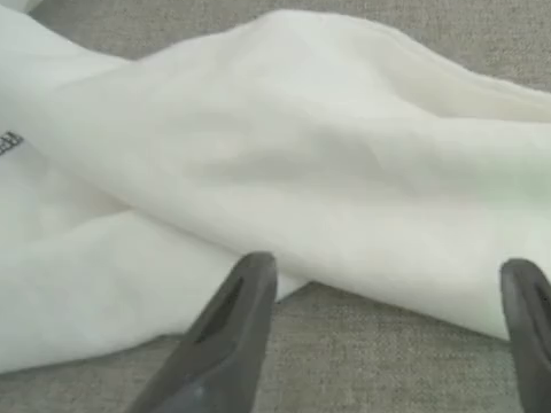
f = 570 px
The distance between the camera and the spot at (74, 79) comes out to 15 centimeters.
The distance between the lens and the spot at (535, 210) is 13 centimeters.
The spot at (164, 2) appears at a camera distance of 21 centimeters.
